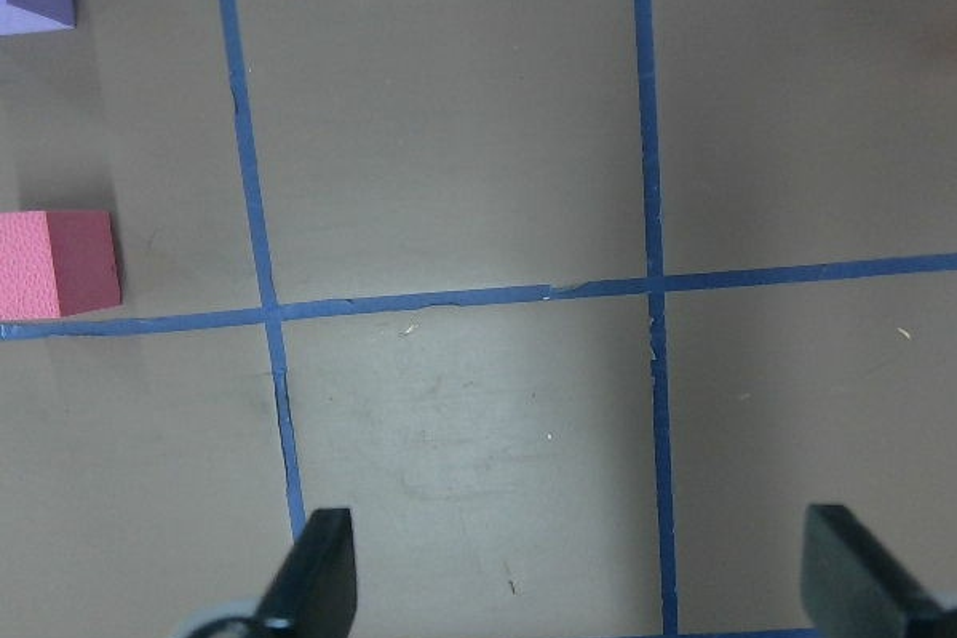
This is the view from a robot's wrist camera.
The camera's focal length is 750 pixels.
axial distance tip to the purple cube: 0.287 meters
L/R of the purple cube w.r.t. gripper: left
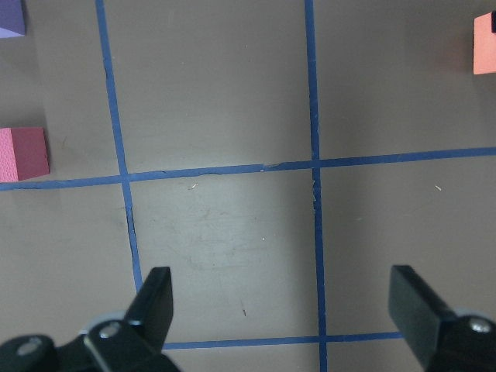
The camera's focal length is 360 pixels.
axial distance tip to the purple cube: 0.281 meters
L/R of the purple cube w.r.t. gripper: left
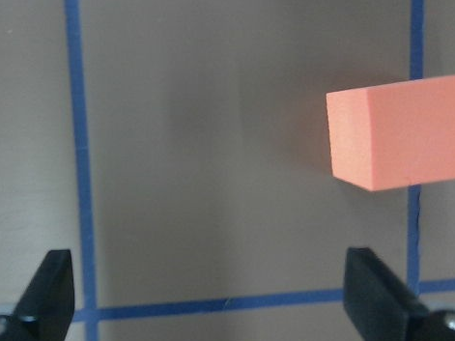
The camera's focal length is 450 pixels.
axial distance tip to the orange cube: 0.119 meters
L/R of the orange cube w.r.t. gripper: right
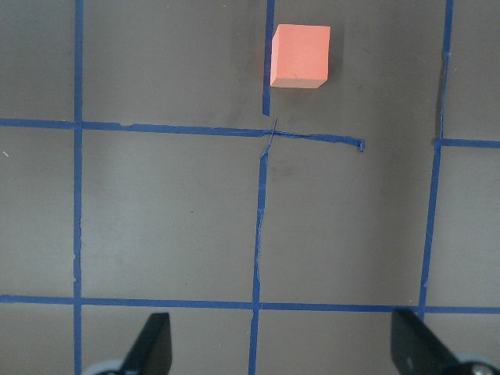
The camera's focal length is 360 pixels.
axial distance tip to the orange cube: 0.278 meters
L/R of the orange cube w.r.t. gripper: right
